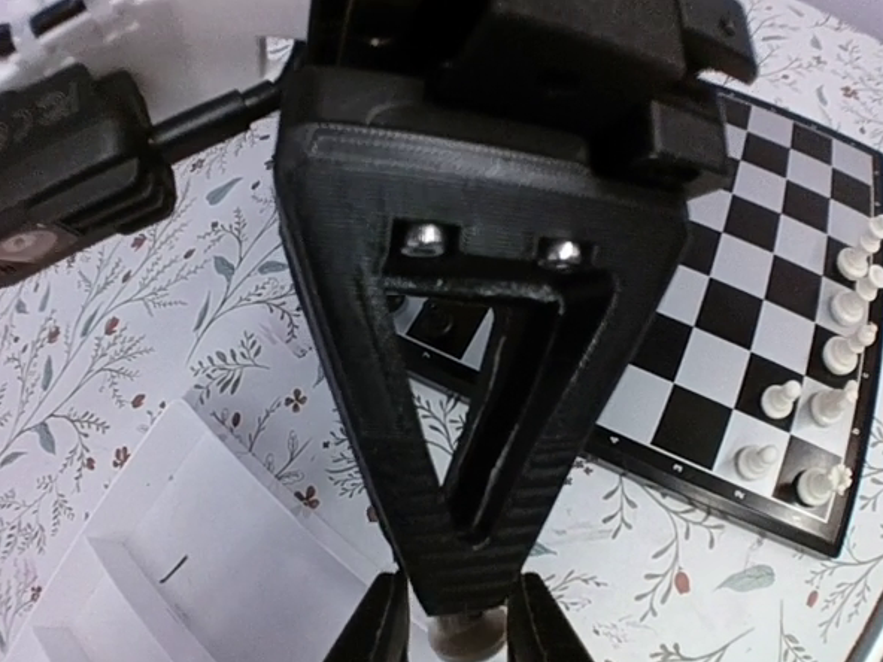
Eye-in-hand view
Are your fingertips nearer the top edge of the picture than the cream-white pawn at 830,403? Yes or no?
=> No
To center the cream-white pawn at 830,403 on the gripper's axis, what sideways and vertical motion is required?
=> Right: 6.8 in, then down: 0.9 in
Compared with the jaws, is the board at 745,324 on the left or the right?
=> Right
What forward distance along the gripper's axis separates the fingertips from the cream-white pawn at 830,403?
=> 3.8 in
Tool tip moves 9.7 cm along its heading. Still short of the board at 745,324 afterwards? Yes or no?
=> Yes
